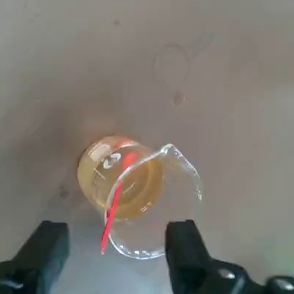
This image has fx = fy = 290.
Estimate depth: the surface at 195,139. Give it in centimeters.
31.8 centimeters
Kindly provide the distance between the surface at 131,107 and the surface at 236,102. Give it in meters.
0.132 meters
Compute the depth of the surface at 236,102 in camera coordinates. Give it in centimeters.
33.2 centimeters
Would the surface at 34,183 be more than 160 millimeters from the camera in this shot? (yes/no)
Yes
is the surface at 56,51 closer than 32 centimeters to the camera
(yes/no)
Yes
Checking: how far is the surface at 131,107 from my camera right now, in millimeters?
275 millimeters
